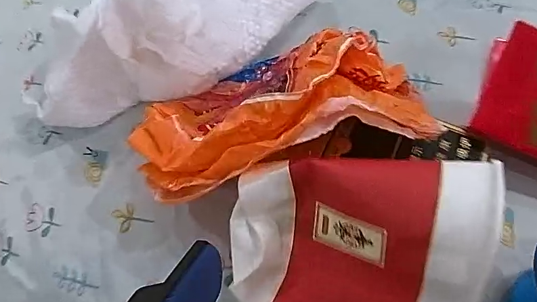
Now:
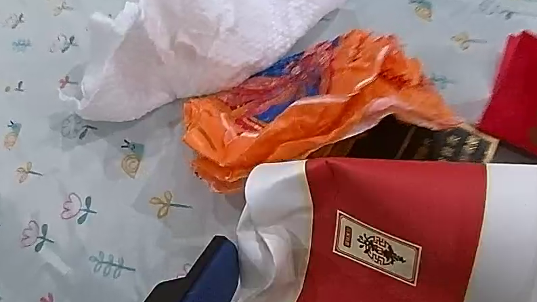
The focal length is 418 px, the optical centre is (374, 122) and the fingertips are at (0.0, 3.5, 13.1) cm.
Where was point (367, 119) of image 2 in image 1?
[324, 120]
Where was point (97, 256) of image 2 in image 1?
[60, 272]
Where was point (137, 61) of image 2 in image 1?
[97, 65]
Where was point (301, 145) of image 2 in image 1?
[249, 150]
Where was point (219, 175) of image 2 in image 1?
[164, 183]
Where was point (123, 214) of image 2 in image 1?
[85, 228]
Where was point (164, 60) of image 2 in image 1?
[125, 67]
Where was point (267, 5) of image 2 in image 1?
[237, 3]
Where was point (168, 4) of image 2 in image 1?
[129, 7]
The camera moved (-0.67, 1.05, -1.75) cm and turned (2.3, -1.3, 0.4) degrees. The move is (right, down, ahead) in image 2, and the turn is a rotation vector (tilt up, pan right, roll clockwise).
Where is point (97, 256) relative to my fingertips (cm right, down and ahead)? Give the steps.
Same point in image 1: (60, 272)
Lens distortion: too large to triangulate
Depth ≈ 15.7 cm
Right of the camera ≈ -13.0 cm
Down from the camera ≈ 6.3 cm
From the fingertips = (right, down, depth) − fingertips = (-13.0, 6.3, 15.7) − (0.0, 3.5, 13.1) = (-13.0, 2.8, 2.6) cm
Would the fingertips close on that exact spot? no
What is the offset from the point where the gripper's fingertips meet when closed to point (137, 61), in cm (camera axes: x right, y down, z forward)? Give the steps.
Same point in image 1: (97, 65)
Lens distortion: too large to triangulate
Depth ≈ 17.5 cm
Right of the camera ≈ -11.3 cm
Down from the camera ≈ -2.9 cm
From the fingertips = (right, down, depth) − fingertips = (-11.3, -2.9, 17.5) − (0.0, 3.5, 13.1) = (-11.3, -6.4, 4.4) cm
Would the fingertips close on that exact spot? no
